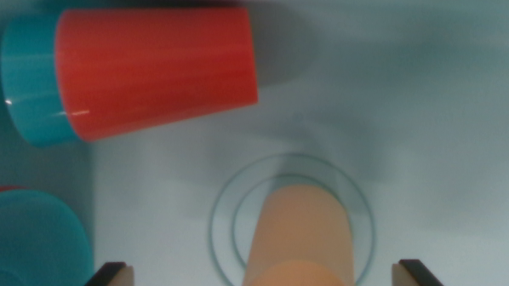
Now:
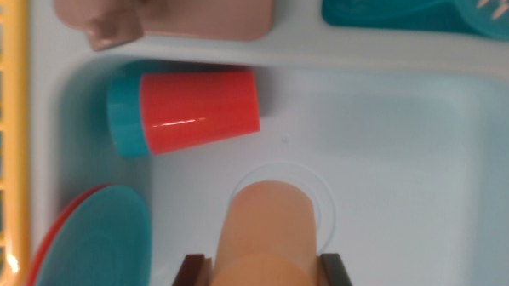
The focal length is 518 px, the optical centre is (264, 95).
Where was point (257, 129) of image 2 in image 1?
[253, 101]
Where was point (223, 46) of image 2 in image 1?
out of view
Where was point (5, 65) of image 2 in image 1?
out of view
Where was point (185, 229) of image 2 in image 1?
[146, 254]
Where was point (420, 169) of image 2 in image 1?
[501, 163]
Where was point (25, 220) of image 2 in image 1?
out of view
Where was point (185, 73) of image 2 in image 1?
[136, 9]
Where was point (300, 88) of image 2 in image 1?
[318, 39]
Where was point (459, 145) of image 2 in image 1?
out of view
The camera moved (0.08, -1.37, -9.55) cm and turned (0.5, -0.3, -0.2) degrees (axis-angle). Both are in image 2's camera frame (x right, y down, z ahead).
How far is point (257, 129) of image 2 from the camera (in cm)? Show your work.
Same point in image 1: (253, 101)
Lens distortion: small
Without the rotation = (253, 101) rotated by (-0.5, 0.3, 0.2) degrees = (256, 105)
Parallax in y = 105 - 129 = -24 px
Pixels from centre = 105 - 95 = 10 px
Depth = (focal length · move down - pixels from centre · move ahead) / parallax = (518 · (-1.37) - 10 · (-9.55)) / (-24) = (-709.66 - (-95.5)) / (-24) = -614.16 / (-24) = 25.6 cm
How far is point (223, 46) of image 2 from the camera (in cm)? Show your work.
Same point in image 1: out of view, so can't triangulate
Estimated depth ≈ 20.9 cm
